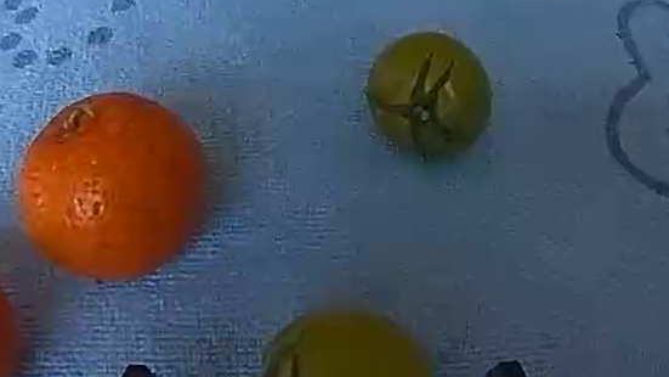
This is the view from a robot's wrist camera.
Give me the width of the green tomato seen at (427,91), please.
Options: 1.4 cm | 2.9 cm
2.9 cm
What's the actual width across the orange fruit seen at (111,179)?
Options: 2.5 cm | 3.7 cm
3.7 cm
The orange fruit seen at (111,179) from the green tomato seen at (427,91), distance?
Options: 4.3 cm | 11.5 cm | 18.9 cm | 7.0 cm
7.0 cm
